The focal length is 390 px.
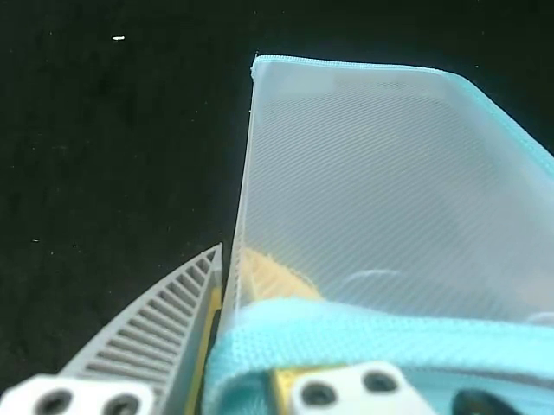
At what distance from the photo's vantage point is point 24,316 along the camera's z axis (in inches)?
9.94

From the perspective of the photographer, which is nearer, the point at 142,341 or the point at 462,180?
the point at 142,341

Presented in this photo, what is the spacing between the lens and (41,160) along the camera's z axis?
25.6cm

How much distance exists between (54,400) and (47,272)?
0.213 metres

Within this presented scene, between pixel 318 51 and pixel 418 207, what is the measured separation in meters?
0.125

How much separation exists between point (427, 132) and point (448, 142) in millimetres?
14

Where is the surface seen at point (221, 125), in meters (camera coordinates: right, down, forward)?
(-0.031, -0.051, 0.260)

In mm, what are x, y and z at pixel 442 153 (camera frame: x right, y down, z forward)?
(106, -30, 240)

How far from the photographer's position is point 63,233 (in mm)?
255

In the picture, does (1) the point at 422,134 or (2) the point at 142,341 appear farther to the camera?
(1) the point at 422,134

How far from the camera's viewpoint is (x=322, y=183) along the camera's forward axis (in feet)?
0.734

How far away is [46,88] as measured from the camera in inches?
10.14

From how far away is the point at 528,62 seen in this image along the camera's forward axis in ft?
0.886

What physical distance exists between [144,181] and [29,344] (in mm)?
127

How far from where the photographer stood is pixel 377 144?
0.243m

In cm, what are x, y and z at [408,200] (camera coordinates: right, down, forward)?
(7.8, -0.1, 22.0)

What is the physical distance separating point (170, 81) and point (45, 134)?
8.7 cm

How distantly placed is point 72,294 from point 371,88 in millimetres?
238

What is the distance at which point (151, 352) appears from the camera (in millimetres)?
86

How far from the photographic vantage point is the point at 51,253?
0.255m
